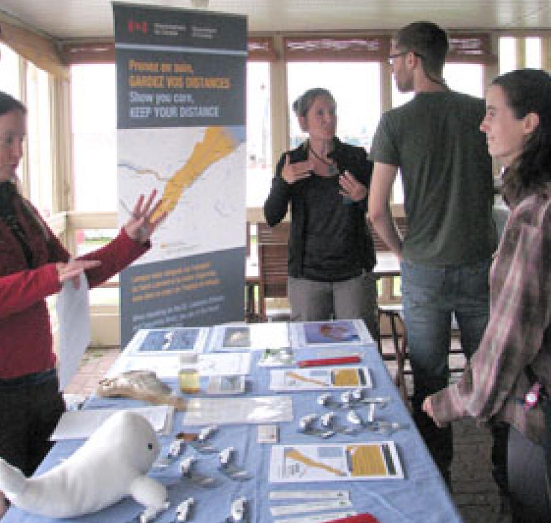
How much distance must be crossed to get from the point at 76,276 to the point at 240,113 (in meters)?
2.05

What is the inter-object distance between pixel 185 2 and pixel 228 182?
1.56 metres

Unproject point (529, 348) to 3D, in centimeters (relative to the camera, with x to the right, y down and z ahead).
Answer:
(51, 18, 142)

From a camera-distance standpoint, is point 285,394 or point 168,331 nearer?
point 285,394

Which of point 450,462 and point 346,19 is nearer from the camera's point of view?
point 450,462

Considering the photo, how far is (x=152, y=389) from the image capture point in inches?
75.0

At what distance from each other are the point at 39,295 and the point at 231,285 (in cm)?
210

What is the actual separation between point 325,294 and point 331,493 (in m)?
1.65

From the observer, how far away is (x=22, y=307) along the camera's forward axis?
1.68 metres

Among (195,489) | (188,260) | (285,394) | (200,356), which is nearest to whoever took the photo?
(195,489)

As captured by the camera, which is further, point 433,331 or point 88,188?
point 88,188

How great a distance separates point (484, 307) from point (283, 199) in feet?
3.23

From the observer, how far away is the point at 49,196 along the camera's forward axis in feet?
18.4

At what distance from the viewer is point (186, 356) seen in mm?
2064

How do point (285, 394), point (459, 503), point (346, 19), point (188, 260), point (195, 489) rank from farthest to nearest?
point (346, 19), point (188, 260), point (459, 503), point (285, 394), point (195, 489)

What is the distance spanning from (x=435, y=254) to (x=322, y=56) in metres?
3.54

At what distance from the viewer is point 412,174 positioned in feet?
8.03

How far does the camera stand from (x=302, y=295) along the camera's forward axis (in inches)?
117

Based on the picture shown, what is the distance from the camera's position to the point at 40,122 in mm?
5480

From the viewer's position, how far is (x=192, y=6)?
14.5 feet

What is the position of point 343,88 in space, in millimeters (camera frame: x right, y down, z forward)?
(562, -1434, 5799)

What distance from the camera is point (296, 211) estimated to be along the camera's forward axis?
9.83 ft

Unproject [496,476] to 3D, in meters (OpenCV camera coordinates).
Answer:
(0.84, 0.82, 2.67)
